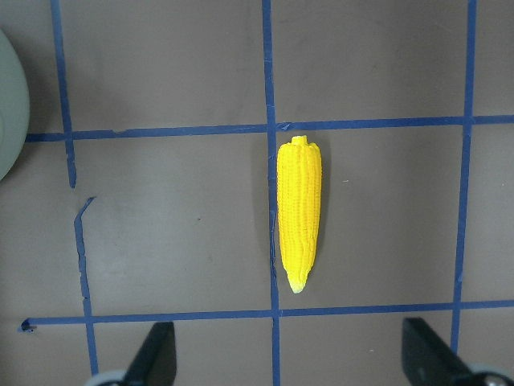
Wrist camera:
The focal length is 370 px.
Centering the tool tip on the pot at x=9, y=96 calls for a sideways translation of 0.286m left.
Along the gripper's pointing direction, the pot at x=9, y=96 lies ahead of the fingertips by 0.262m.
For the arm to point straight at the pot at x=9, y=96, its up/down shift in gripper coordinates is 0.135m up.
